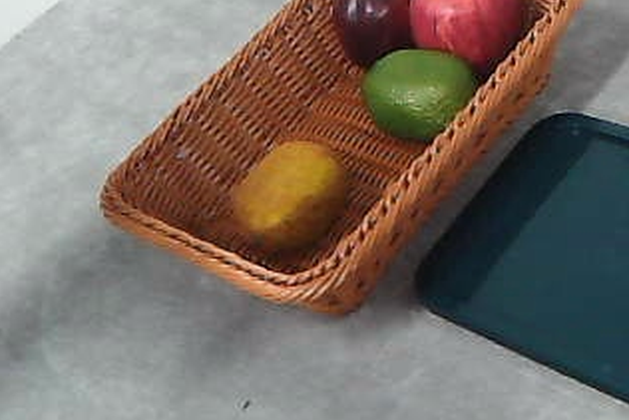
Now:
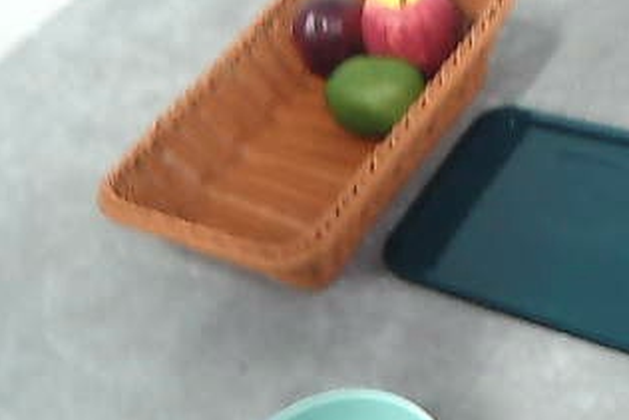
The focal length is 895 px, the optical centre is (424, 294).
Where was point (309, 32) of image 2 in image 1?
[351, 17]
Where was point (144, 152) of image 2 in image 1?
[157, 146]
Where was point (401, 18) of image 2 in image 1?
[454, 7]
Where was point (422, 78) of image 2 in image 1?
[474, 79]
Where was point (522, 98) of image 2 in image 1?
[590, 103]
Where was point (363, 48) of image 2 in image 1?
[410, 38]
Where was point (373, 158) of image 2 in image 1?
[408, 173]
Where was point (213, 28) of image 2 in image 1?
[254, 3]
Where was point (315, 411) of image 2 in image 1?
out of view
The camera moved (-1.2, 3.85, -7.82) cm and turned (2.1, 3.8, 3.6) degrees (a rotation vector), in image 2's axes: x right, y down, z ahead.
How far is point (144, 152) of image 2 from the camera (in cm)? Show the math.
In image 1: (157, 146)
Lens distortion: small
Without the rotation = (157, 146) rotated by (-2.1, -3.8, -3.6) degrees = (85, 196)
Disparity in x = 85 - 144 = -59 px
Pixels from centre = 85 - 424 = -339 px
Depth = (focal length * move right - pixels from centre * move ahead) / disparity = (895 * (-1.2) - (-339) * (-7.82)) / (-59) = (-1074 - 2650.98) / (-59) = -3724.98 / (-59) = 63.1 cm
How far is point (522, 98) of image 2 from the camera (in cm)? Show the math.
In image 1: (590, 103)
Lens distortion: small
Without the rotation = (590, 103) rotated by (-2.1, -3.8, -3.6) degrees = (517, 131)
Disparity in y = 131 - 98 = 33 px
Pixels from centre = 131 - 294 = -163 px
Depth = (focal length * move down - pixels from centre * move ahead) / disparity = (895 * 3.85 - (-163) * (-7.82)) / 33 = (3445.75 - 1274.66) / 33 = 2171.09 / 33 = 65.8 cm
